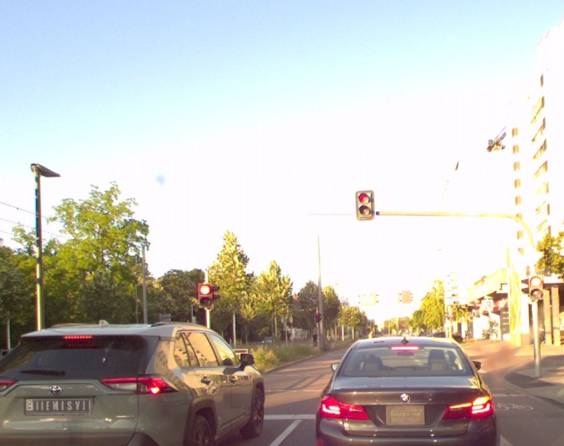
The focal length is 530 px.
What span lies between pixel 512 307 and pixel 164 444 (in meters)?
42.3

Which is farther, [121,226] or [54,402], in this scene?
[121,226]

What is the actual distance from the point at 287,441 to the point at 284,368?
15.7 meters

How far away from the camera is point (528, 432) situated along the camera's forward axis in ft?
22.6

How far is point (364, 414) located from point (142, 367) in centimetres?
195

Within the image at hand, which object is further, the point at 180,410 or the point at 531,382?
the point at 531,382

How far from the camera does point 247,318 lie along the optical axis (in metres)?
73.0

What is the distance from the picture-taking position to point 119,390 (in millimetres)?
4479

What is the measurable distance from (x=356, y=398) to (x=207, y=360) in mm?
2077

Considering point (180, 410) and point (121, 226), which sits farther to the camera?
point (121, 226)

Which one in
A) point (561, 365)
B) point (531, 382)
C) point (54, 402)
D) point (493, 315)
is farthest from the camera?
point (493, 315)

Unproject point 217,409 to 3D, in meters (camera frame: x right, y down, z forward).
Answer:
(-0.69, 1.99, 5.61)

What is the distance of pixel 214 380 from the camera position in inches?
226

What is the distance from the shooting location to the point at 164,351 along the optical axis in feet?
16.4

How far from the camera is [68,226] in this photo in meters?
77.7

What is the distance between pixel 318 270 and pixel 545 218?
4639cm

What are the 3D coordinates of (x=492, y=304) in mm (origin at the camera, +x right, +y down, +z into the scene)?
(21793, 8142, 51361)

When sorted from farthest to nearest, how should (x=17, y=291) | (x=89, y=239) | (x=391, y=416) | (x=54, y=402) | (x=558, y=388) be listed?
(x=89, y=239) > (x=17, y=291) > (x=558, y=388) > (x=54, y=402) > (x=391, y=416)

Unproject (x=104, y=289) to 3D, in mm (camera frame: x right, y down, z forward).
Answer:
(-11812, 4765, 38395)

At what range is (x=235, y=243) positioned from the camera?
91.0 ft

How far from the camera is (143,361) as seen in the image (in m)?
4.63

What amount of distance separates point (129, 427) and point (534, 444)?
4.99 m

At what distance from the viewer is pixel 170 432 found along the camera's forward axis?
15.1 feet
